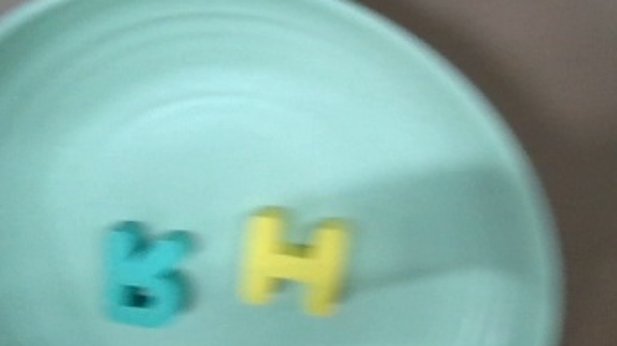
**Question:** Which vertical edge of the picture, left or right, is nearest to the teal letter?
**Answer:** left

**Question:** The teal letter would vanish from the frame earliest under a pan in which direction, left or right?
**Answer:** right

